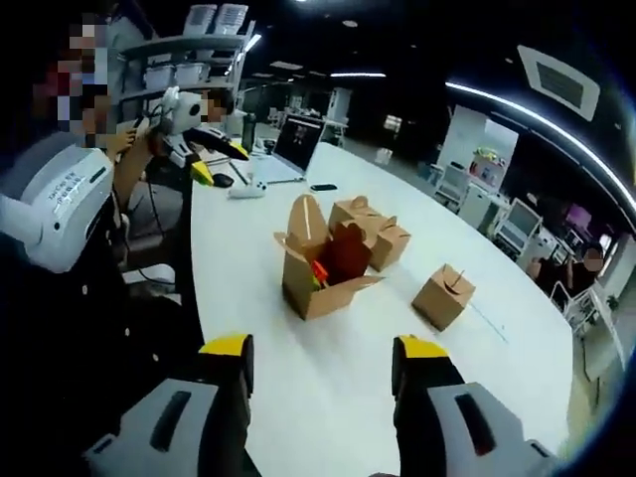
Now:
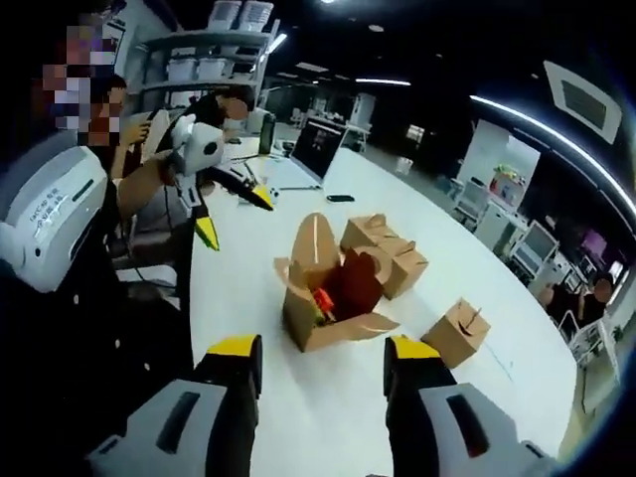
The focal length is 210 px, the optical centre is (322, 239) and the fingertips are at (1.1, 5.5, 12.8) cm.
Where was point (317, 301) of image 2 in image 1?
[313, 271]
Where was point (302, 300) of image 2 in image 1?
[300, 265]
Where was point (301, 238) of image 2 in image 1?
[294, 216]
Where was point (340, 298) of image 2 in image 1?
[333, 269]
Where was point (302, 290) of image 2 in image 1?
[300, 255]
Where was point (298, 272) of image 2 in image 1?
[294, 242]
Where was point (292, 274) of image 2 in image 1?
[289, 243]
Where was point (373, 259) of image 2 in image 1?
[359, 229]
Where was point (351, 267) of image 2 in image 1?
[340, 241]
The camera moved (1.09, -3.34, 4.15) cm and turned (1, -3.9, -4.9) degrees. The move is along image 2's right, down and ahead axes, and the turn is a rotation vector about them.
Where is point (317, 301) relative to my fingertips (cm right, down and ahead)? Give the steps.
Same point in image 1: (313, 271)
Lens distortion: small
With the camera's turn undone = (313, 271) rotated by (-1, 3.9, 4.9) degrees = (324, 274)
Shift in y = 274 − 301 = -27 px
Pixels from centre = 274 − 239 = 35 px
Depth = (focal length × move down − pixels from centre × move ahead) ÷ shift = (210 × (-3.34) − 35 × 4.15) ÷ (-27) = (-701.4 − 145.25) ÷ (-27) = -846.65 ÷ (-27) = 31.4 cm
Right of the camera ≈ -0.8 cm
Down from the camera ≈ 9.5 cm
From the fingertips = (right, down, depth) − fingertips = (-0.8, 9.5, 31.4) − (1.1, 5.5, 12.8) = (-1.9, 4.0, 18.6) cm
Between the fingers? no
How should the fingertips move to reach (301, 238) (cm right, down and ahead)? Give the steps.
Same point in image 1: (294, 216)
Lens distortion: small
With the camera's turn undone = (294, 216) rotated by (-1, 3.9, 4.9) degrees = (310, 218)
Shift in y = 218 − 238 = -20 px
Pixels from centre = 218 − 239 = -21 px
Depth = (focal length × move down − pixels from centre × move ahead) ÷ shift = (210 × (-3.34) − (-21) × 4.15) ÷ (-20) = (-701.4 − (-87.15)) ÷ (-20) = -614.25 ÷ (-20) = 30.7 cm
Right of the camera = (x − centre x) × depth ÷ focal length = (301 − 322) × 30.7 ÷ 210 = -3.1 cm
Down from the camera = (y − centre y) × depth ÷ focal length = (238 − 239) × 30.7 ÷ 210 = -0.1 cm
From the fingertips = (right, down, depth) − fingertips = (-3.1, -0.1, 30.7) − (1.1, 5.5, 12.8) = (-4.2, -5.6, 17.9) cm
Between the fingers? no
